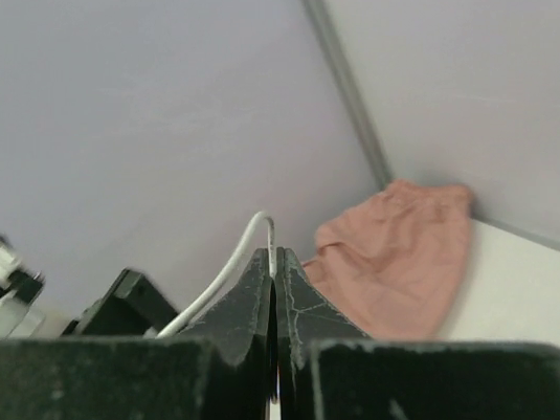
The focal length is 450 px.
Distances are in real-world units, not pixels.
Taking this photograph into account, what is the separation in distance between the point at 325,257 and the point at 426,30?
40.4 cm

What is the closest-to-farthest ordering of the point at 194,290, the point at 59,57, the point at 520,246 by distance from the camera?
the point at 59,57
the point at 520,246
the point at 194,290

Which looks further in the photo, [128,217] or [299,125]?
[299,125]

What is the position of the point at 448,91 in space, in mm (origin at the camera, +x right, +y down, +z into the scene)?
(259, -182, 693)

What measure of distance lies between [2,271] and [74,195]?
1.503ft

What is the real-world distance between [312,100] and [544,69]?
1.332 feet

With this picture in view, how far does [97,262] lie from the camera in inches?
29.17

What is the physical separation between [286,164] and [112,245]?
0.346m

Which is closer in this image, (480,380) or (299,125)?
(480,380)

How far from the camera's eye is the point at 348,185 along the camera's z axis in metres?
0.960

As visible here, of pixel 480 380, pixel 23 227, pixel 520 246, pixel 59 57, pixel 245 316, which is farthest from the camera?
pixel 520 246

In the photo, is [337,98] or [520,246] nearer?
[520,246]

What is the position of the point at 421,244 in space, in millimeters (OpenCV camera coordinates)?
(247, 60, 790)

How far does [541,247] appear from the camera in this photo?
0.699 m

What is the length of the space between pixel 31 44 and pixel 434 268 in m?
0.679

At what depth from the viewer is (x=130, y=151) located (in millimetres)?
713

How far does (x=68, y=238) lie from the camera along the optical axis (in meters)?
0.705

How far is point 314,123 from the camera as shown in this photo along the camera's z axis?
2.857ft

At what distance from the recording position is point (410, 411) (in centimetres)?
3.1

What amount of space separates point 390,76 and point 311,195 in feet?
0.905

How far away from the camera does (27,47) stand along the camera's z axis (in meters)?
0.604

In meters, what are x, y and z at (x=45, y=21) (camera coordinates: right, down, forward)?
(-0.318, -0.256, 0.605)

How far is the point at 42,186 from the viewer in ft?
2.182
